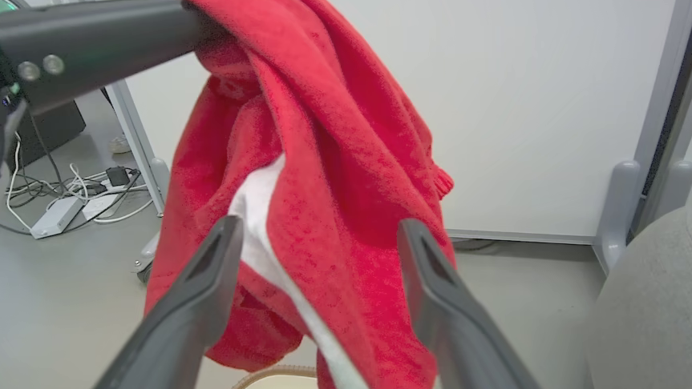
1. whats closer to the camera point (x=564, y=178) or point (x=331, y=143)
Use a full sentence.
Between point (x=564, y=178) and point (x=331, y=143), the one closer to the camera is point (x=331, y=143).
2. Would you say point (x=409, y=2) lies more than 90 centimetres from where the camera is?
No
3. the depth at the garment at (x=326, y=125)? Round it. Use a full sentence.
The distance from the camera to the garment at (x=326, y=125) comes out to 11 centimetres.
